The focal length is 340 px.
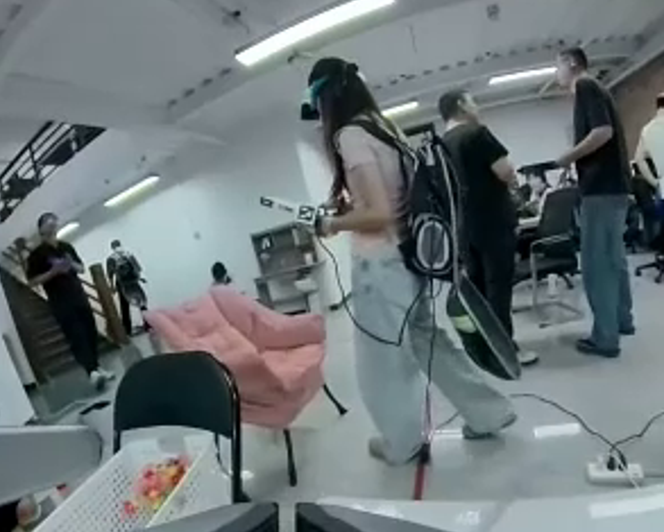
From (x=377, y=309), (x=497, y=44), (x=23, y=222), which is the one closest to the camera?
(x=377, y=309)

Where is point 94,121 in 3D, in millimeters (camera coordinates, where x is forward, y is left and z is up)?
(2688, 2110, 1428)

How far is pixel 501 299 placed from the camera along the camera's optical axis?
1850mm

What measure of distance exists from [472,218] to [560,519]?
1558 mm

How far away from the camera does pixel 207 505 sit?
0.54 m

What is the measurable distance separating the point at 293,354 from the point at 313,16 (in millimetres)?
2237

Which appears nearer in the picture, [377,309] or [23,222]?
[377,309]

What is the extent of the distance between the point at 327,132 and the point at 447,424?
136.4cm

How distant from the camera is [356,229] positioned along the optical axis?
1.11m

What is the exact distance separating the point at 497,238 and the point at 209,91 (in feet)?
10.24

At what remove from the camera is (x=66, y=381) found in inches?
122.06

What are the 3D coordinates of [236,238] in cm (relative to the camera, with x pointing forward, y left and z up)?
(482.2, 134.6, 41.1)

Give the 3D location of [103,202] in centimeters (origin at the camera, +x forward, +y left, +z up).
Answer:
(521.7, 387.5, 123.9)

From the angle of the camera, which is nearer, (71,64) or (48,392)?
(71,64)

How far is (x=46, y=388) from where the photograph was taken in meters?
2.97

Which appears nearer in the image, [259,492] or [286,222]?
[259,492]

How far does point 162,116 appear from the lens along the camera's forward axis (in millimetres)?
3464

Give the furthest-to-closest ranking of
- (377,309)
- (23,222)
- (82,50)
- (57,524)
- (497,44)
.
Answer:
(23,222), (497,44), (82,50), (377,309), (57,524)

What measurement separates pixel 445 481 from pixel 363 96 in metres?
1.42

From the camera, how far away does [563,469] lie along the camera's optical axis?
1011 mm

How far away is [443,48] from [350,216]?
13.003ft

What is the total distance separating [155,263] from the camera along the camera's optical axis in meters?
5.28

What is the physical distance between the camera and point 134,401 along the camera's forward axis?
2.486ft
